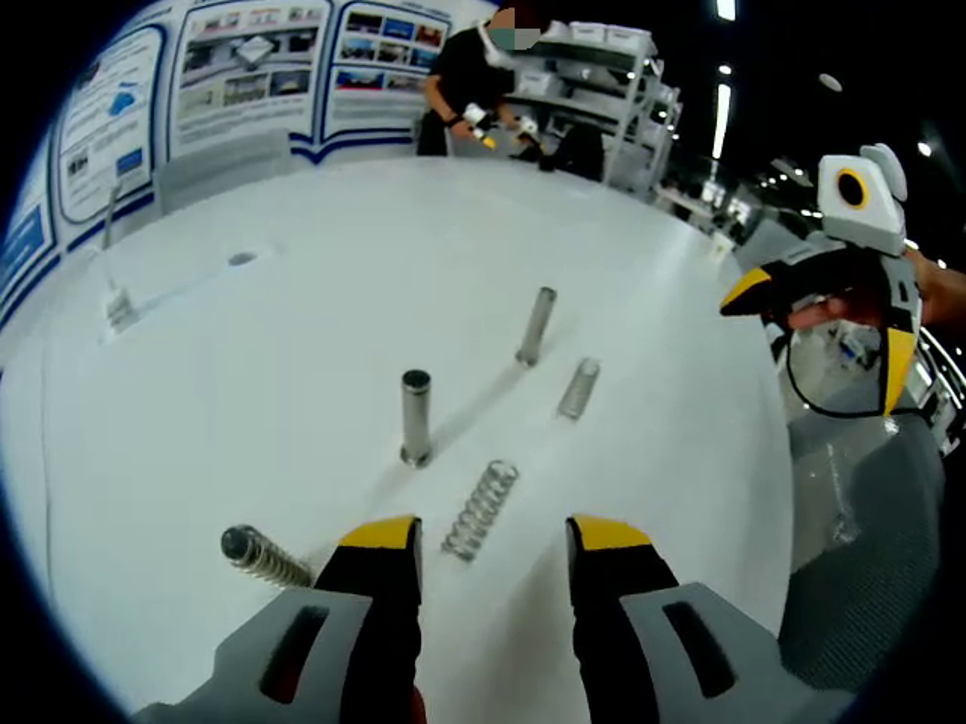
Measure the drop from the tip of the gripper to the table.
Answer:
1.1 in.
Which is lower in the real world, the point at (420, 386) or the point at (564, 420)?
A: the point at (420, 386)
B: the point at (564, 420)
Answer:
B
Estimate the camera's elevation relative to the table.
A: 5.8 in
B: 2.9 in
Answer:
A
